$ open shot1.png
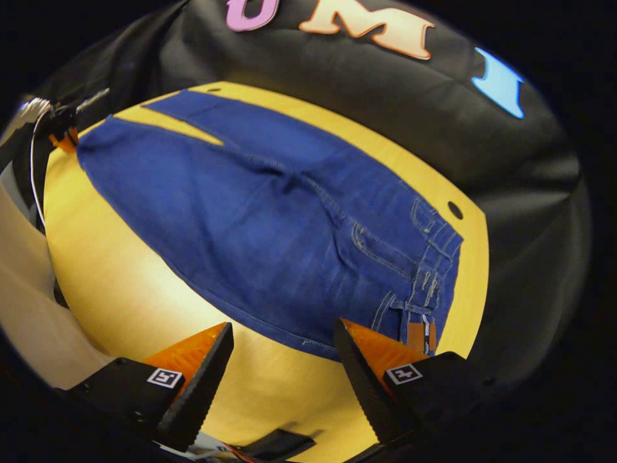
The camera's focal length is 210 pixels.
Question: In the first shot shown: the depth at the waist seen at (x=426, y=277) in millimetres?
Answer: 235

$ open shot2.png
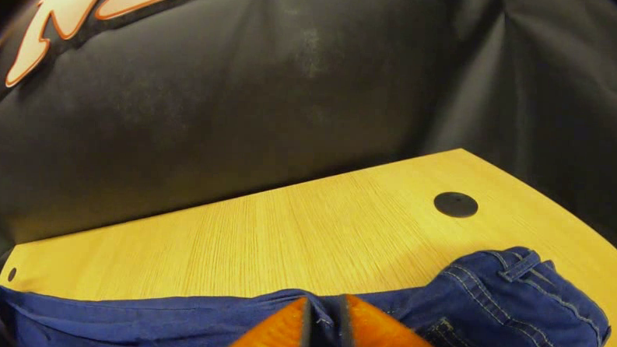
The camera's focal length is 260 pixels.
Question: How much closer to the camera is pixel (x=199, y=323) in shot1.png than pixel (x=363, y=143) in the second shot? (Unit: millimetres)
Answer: 188

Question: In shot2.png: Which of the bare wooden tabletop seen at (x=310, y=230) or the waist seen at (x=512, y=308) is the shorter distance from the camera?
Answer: waist

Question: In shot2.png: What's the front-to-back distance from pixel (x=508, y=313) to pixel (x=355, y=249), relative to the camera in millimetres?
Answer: 118

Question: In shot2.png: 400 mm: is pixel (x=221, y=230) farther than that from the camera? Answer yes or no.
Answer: no

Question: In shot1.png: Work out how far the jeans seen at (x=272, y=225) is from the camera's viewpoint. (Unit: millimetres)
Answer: 231

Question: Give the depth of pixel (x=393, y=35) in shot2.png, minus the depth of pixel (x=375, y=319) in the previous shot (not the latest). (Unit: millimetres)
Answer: 93

